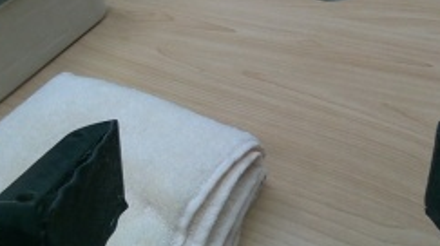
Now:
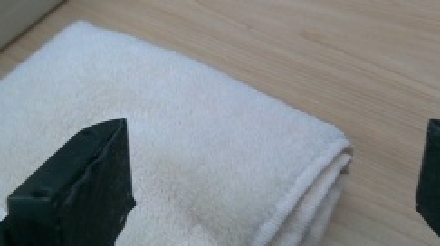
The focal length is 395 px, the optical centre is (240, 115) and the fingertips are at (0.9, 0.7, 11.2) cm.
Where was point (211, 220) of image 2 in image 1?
[156, 201]
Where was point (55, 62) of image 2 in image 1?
[44, 101]
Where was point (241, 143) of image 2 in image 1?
[179, 148]
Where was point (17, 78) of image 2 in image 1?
[15, 115]
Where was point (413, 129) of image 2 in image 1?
[327, 138]
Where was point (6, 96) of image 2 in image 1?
[8, 129]
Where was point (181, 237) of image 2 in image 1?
[136, 216]
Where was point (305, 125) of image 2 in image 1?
[226, 133]
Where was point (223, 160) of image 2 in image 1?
[166, 160]
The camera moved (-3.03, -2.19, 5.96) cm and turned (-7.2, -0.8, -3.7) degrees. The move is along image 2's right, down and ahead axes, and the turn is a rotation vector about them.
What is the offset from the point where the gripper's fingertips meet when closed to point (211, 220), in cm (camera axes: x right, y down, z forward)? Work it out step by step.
Match in image 1: (156, 201)
Lens distortion: small
With the camera's turn undone = (156, 201) rotated by (7.2, 0.8, 3.7) degrees = (160, 145)
Disparity in y = 145 - 220 = -75 px
Pixels from centre = 145 - 115 = 30 px
Depth = (focal length · move down - pixels from centre · move ahead) / disparity = (395 · (-2.19) - 30 · 5.96) / (-75) = (-865.05 - 178.8) / (-75) = -1043.85 / (-75) = 13.9 cm
Right of the camera = (x - centre x) · depth / focal length = (211 - 240) · 13.9 / 395 = -1.0 cm
Down from the camera = (y - centre y) · depth / focal length = (220 - 115) · 13.9 / 395 = 3.7 cm
From the fingertips = (right, down, depth) - fingertips = (-1.0, 3.7, 13.9) - (0.9, 0.7, 11.2) = (-1.9, 3.0, 2.7) cm
Between the fingers? no
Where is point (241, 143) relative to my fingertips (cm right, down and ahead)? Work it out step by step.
Match in image 1: (179, 148)
Lens distortion: small
With the camera's turn undone = (179, 148) rotated by (7.2, 0.8, 3.7) degrees = (184, 94)
Disparity in x = 184 - 241 = -57 px
Pixels from centre = 184 - 240 = -56 px
Depth = (focal length · move right - pixels from centre · move ahead) / disparity = (395 · (-3.03) - (-56) · 5.96) / (-57) = (-1196.85 - (-333.76)) / (-57) = -863.09 / (-57) = 15.1 cm
Right of the camera = (x - centre x) · depth / focal length = (241 - 240) · 15.1 / 395 = 0.0 cm
Down from the camera = (y - centre y) · depth / focal length = (143 - 115) · 15.1 / 395 = 1.1 cm
From the fingertips = (right, down, depth) - fingertips = (0.0, 1.1, 15.1) - (0.9, 0.7, 11.2) = (-0.9, 0.4, 3.9) cm
Between the fingers? no
